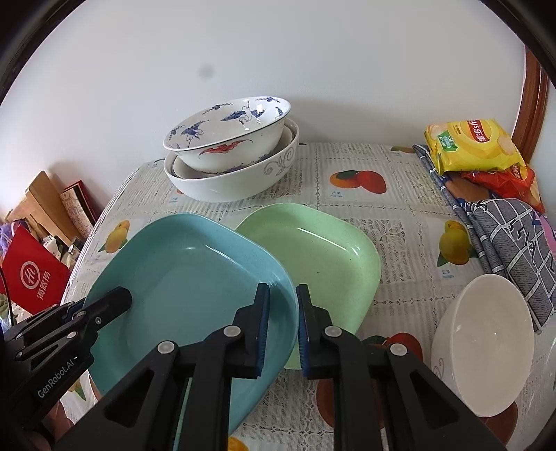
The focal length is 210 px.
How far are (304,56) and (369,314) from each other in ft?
1.25

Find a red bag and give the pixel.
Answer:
(31, 281)

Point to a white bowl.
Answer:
(483, 343)

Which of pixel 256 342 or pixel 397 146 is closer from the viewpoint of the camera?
pixel 256 342

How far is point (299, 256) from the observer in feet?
0.72

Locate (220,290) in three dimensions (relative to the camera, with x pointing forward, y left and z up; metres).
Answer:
(0.134, 0.041, -0.036)

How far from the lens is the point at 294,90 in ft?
1.01

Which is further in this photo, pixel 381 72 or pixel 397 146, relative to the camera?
pixel 397 146

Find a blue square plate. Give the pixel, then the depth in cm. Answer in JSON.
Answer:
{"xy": [188, 288], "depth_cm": 13.7}

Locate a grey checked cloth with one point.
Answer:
(514, 243)

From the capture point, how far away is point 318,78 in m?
0.29

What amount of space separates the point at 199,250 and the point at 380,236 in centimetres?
18.6

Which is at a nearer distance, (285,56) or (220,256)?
(220,256)

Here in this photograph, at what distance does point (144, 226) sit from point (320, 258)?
0.26m

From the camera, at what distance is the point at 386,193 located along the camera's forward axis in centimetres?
26.7

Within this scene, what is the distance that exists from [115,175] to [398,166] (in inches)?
26.65

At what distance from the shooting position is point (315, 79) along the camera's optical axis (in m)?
0.29

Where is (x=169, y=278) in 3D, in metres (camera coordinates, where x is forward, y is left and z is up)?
(0.141, 0.084, -0.031)

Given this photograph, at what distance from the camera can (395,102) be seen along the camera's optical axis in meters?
0.29

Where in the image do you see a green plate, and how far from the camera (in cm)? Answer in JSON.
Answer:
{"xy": [320, 253], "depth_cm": 21.9}

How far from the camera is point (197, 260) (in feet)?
0.48

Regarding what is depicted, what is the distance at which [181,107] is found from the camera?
32.9 cm
